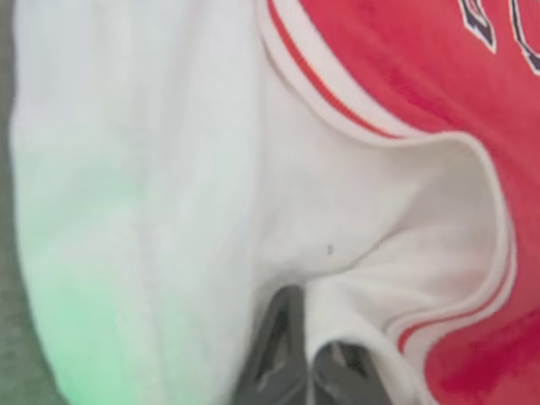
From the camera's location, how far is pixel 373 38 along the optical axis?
0.482ft

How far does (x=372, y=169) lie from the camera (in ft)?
0.433

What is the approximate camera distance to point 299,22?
0.439ft

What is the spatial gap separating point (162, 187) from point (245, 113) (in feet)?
0.092

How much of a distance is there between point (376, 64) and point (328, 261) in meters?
0.060

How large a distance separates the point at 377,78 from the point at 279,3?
0.034 m

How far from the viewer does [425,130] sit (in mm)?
142

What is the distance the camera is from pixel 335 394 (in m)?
0.076

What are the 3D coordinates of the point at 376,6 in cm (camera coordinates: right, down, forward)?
(3.1, -5.8, 15.0)

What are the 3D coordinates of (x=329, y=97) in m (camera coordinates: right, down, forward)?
(0.015, -0.027, 0.132)

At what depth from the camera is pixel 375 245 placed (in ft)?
0.421

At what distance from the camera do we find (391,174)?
0.430ft

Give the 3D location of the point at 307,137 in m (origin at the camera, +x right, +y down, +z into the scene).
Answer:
(0.009, -0.016, 0.129)

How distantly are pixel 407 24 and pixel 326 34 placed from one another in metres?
0.032

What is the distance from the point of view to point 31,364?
0.096 metres

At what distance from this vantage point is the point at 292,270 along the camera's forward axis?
0.377 ft
